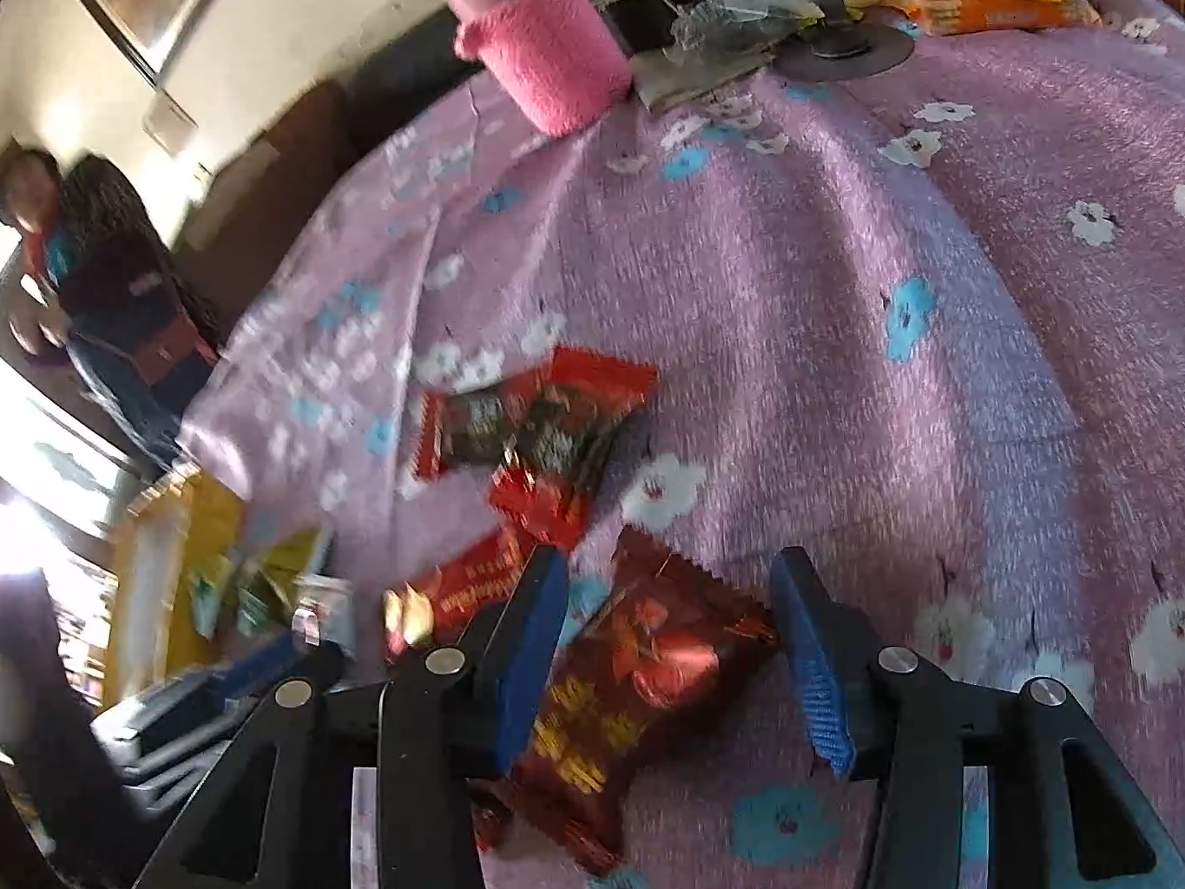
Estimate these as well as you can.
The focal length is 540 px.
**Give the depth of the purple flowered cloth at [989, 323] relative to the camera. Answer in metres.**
0.120 m.

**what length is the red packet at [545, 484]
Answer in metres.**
0.060 m.

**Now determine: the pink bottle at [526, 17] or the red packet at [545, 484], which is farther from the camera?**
The pink bottle.

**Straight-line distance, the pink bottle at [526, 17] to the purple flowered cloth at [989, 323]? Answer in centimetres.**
27.9 cm.

